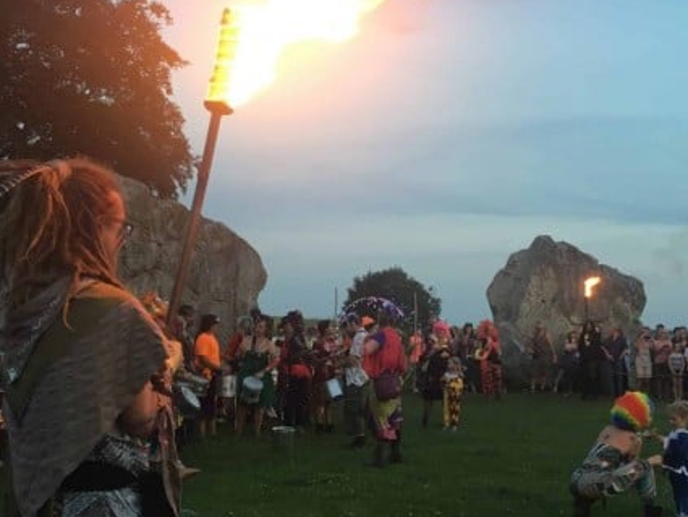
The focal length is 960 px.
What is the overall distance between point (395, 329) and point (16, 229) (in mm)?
10984

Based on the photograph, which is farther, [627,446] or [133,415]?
[627,446]

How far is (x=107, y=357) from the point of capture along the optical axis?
306cm

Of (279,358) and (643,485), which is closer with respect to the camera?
(643,485)

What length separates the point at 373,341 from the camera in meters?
13.8

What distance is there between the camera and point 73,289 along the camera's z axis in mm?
3123

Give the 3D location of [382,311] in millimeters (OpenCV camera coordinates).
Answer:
(583, 798, 14320)

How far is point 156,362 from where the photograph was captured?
10.1 feet

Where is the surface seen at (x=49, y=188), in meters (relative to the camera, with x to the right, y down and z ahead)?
(-0.96, -0.23, 3.20)

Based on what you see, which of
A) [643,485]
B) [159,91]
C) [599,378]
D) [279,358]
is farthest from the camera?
[159,91]

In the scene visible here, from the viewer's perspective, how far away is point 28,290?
125 inches

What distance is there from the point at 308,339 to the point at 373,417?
18.4 feet

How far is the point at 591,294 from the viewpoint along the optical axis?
32975 mm

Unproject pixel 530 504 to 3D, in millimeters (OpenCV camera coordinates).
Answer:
(2074, 2744, 10556)

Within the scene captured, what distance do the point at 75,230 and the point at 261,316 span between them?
1493 cm

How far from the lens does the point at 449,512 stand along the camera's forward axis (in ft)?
33.0

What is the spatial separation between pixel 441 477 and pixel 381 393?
1.55 meters

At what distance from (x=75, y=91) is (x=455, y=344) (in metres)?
13.9

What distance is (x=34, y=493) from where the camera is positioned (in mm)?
3052

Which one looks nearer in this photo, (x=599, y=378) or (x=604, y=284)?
(x=599, y=378)

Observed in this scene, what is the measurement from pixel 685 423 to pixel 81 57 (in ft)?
79.4

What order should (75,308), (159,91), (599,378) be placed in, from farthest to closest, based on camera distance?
1. (159,91)
2. (599,378)
3. (75,308)

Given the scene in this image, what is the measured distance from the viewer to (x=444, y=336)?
66.9ft
